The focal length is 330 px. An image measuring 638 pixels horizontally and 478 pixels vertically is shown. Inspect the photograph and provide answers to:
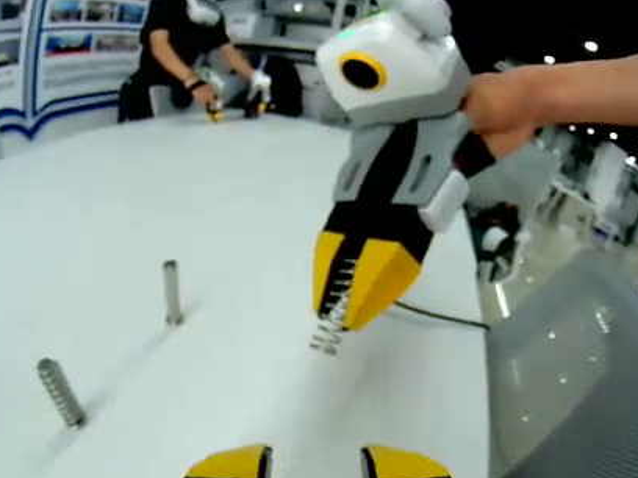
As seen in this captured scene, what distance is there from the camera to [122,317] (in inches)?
9.54

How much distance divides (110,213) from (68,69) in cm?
206.3

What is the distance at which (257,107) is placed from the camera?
1450 millimetres

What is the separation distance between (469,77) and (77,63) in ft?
8.035

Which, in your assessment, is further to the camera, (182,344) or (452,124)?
(182,344)

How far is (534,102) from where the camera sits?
193mm

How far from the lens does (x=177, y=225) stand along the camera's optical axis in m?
0.405

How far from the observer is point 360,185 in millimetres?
191

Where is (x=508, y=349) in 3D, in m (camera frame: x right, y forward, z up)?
(0.199, 0.290, -0.107)

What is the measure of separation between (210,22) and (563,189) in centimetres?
518.0

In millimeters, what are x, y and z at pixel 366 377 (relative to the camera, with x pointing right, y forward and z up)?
(38, 243, -108)

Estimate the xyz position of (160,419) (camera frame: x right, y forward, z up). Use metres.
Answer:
(-0.102, 0.171, -0.112)

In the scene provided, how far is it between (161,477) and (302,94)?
235.5cm

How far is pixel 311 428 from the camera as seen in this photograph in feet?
0.628

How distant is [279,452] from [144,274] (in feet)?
0.730

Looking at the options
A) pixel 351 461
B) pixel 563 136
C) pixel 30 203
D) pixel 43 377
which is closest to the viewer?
pixel 43 377

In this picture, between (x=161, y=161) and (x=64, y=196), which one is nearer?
(x=64, y=196)

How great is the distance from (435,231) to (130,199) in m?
0.460

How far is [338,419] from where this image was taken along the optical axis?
202 millimetres

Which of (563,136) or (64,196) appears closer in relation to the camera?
(64,196)

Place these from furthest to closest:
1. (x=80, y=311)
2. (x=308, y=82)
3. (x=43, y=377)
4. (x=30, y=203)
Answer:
(x=308, y=82) → (x=30, y=203) → (x=80, y=311) → (x=43, y=377)

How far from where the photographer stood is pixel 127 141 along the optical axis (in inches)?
31.47

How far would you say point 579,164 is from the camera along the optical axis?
4444 millimetres
